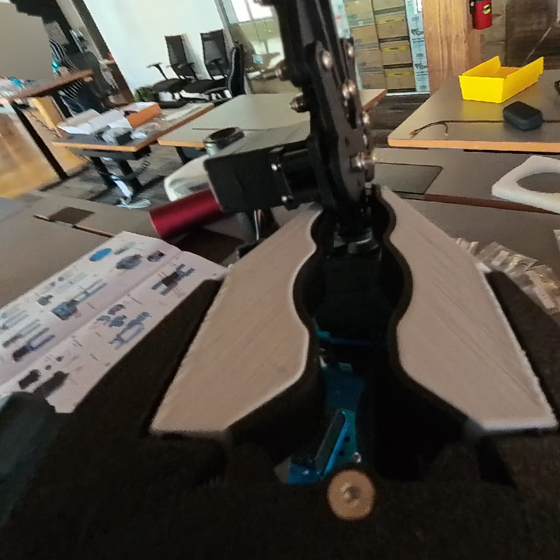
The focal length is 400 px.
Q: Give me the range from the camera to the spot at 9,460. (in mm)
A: The distance between the camera and the spot at 9,460 comes out to 244mm.
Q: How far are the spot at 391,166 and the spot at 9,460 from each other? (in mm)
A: Going straight from the spot at 391,166 to the spot at 9,460 covers 665mm.
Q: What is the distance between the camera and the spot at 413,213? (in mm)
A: Looking through the camera, the spot at 413,213 is about 111mm away.
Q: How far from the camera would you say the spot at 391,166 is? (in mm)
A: Along the camera's viewing axis, the spot at 391,166 is 721mm out.
